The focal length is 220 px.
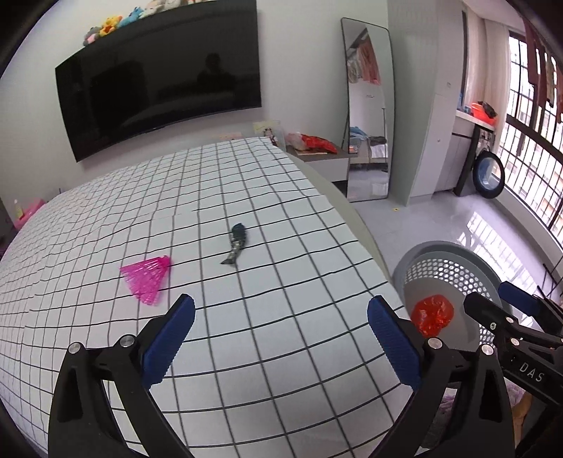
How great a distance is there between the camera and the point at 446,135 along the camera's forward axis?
1.18 meters

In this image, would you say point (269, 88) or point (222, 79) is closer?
point (222, 79)

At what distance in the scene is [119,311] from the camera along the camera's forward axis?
8.32 inches

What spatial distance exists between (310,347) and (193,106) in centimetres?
138.7

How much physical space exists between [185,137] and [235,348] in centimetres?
142.0

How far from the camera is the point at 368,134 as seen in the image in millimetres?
1371

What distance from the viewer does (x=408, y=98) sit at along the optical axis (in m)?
1.14

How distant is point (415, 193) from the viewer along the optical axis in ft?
5.02

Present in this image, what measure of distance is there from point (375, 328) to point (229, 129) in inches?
57.68

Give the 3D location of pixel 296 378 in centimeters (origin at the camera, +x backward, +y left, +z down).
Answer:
(-16.8, -1.3, 13.2)

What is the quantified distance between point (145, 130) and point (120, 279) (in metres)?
1.27

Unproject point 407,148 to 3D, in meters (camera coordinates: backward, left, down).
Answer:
(-1.365, -0.969, -0.676)

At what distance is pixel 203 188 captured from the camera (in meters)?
0.42

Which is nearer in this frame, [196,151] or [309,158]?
[196,151]

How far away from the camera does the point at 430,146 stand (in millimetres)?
1233

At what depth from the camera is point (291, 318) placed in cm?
21.5

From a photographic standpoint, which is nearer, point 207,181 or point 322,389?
point 322,389
